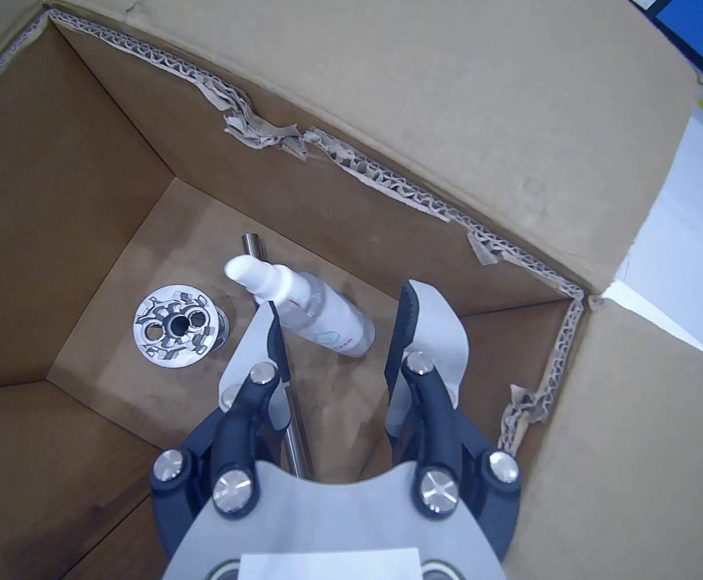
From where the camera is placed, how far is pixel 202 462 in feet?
0.23

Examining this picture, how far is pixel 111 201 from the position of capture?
211 mm

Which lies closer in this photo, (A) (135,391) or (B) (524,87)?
(B) (524,87)

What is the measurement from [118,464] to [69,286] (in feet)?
0.47

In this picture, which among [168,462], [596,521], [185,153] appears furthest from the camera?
[185,153]

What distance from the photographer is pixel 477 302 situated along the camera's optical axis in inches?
7.30

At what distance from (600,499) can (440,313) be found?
104 millimetres

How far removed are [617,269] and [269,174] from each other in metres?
0.18

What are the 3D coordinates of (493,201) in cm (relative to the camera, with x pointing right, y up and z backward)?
(5.9, 3.6, -11.3)

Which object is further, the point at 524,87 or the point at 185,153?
the point at 185,153

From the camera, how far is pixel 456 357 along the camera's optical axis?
0.09 m

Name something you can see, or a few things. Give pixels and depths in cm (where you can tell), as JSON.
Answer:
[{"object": "open box", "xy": [391, 74], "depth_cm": 11.0}, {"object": "spray bottle", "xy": [334, 326]}, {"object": "metal spool", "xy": [175, 326], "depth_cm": 19.7}, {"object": "metal rod", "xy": [295, 432]}]

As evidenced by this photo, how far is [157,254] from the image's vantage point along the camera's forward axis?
0.827 ft

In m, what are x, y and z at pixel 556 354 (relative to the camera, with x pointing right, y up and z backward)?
(0.090, -0.029, -0.119)

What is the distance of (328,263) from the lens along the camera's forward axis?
269 millimetres

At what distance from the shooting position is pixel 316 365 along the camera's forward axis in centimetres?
25.2

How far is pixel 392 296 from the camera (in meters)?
0.27

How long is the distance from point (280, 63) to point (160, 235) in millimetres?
214
